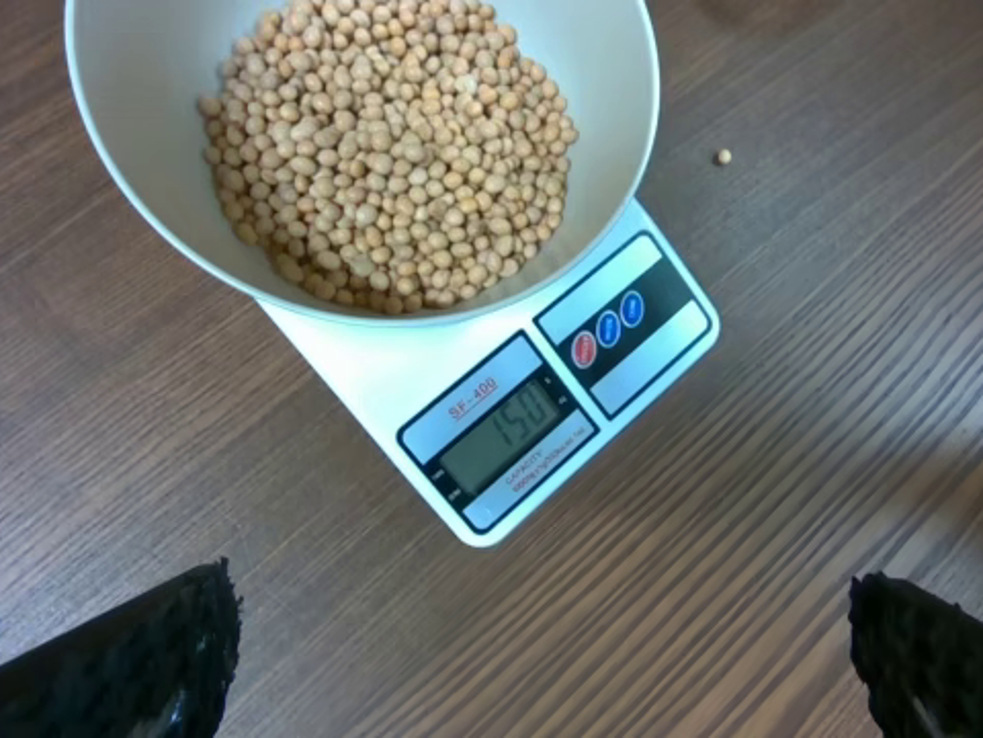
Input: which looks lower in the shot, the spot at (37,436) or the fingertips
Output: The fingertips are lower in the shot.
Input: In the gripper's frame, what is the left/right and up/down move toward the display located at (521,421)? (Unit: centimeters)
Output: Go 1.6 cm left and 6.8 cm down.
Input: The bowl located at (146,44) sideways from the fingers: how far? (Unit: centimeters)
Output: Probably 12.6 cm left.
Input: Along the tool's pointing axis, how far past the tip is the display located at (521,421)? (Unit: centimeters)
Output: The display located at (521,421): 16.8 cm.
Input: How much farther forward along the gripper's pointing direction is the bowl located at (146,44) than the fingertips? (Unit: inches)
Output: Approximately 6.0 in.
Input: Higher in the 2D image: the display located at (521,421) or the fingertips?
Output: The display located at (521,421) is higher in the 2D image.
